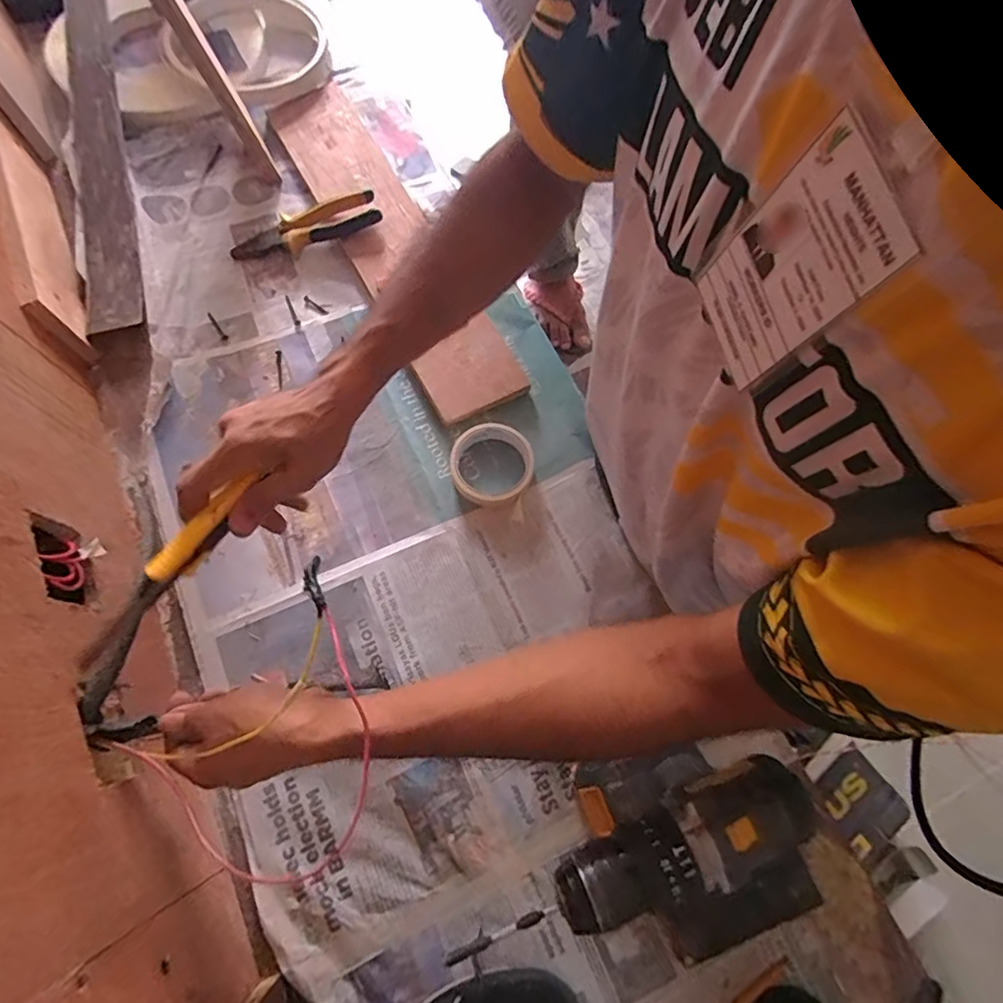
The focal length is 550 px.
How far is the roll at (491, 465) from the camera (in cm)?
61.4
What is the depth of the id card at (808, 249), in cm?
20.7
